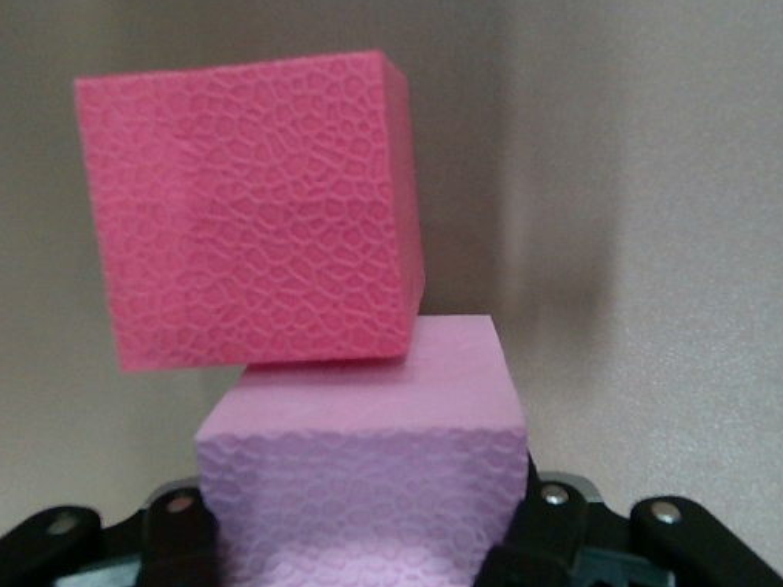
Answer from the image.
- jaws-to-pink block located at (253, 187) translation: Left: 2.2 cm, up: 7.2 cm, back: 4.2 cm
